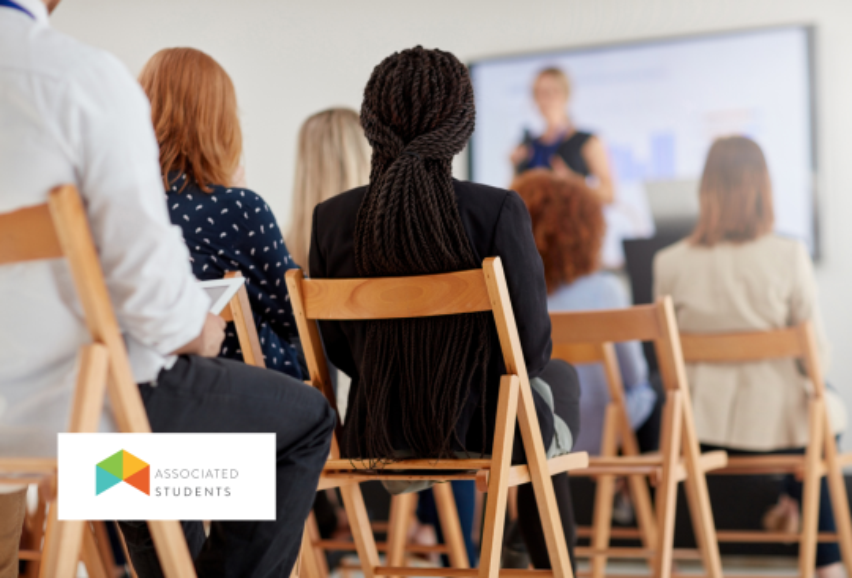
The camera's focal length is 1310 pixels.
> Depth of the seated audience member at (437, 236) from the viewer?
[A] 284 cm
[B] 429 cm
[A] 284 cm
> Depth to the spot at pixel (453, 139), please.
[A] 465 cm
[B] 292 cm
[B] 292 cm
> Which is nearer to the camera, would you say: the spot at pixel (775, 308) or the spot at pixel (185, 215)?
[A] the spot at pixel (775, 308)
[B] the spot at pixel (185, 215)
[B] the spot at pixel (185, 215)
